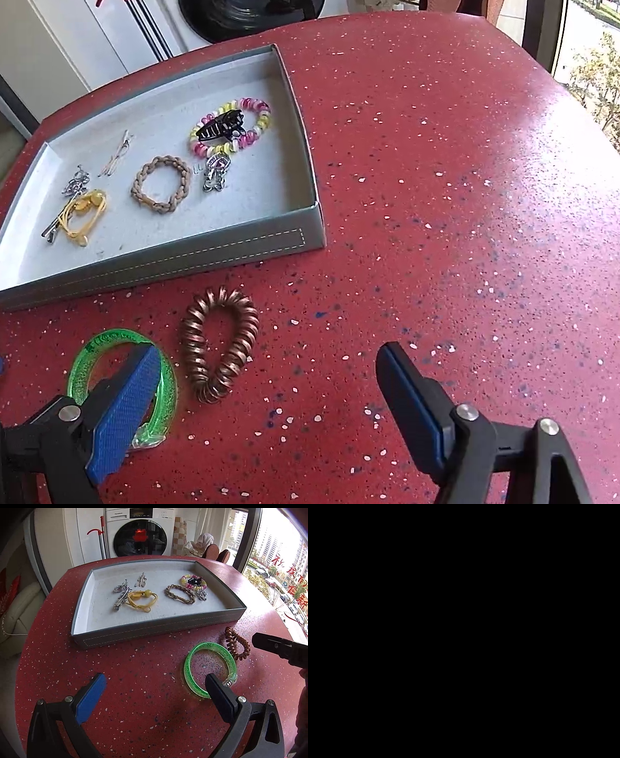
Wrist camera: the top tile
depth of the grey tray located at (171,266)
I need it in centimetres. 17.0 centimetres
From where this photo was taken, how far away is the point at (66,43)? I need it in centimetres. 60.7 centimetres
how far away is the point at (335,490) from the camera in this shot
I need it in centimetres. 11.6 centimetres
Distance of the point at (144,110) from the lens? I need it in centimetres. 28.1 centimetres
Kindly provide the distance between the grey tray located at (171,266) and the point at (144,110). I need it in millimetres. 214 millimetres
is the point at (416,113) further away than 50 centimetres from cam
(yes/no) No
